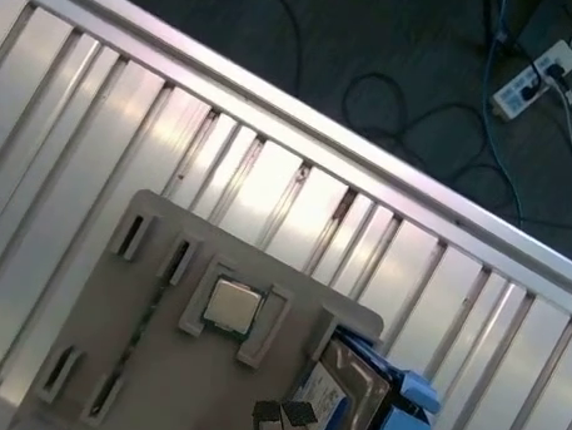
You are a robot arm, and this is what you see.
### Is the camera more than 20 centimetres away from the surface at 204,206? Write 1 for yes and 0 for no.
1

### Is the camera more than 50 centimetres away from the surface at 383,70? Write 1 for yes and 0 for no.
1

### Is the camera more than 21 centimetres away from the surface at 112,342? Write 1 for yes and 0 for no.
1

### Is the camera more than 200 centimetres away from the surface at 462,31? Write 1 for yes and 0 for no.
0

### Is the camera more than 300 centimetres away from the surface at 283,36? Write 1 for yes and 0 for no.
0

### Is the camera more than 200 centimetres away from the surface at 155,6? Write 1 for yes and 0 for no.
0

